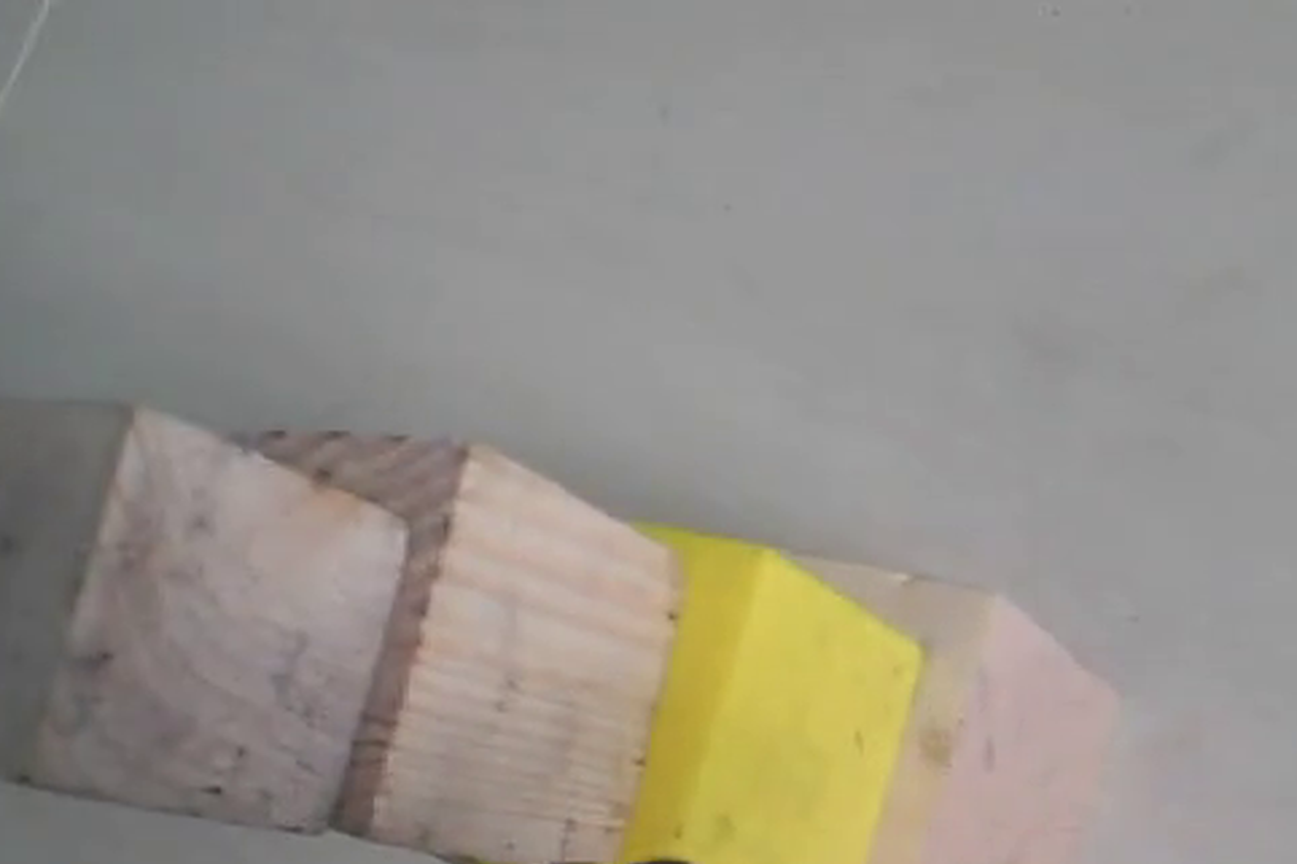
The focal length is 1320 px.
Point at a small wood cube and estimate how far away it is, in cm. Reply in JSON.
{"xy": [138, 612], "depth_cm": 12.9}
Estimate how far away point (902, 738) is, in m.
0.23
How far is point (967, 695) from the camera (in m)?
0.23
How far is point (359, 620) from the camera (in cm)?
14.9
